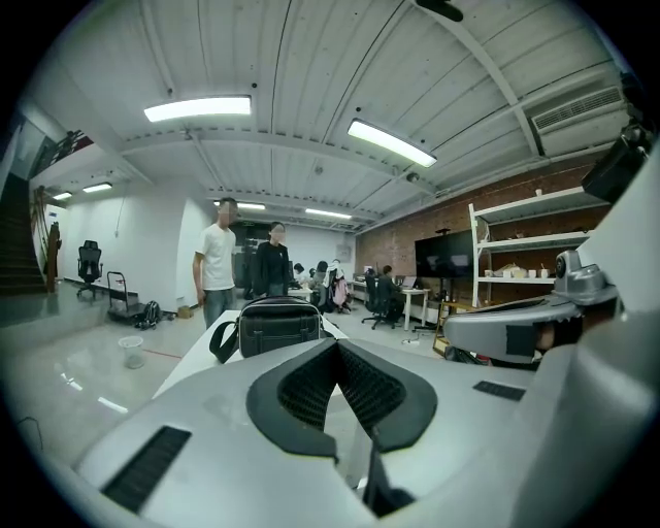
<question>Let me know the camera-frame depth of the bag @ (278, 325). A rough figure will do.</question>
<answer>42 centimetres</answer>
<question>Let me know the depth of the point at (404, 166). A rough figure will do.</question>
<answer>227 centimetres</answer>
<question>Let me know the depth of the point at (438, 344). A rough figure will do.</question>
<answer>175 centimetres</answer>
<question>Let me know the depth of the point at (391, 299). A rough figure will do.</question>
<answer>281 centimetres</answer>
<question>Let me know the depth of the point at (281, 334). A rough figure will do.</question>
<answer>42 centimetres</answer>
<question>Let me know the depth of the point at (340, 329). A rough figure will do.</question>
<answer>268 centimetres</answer>
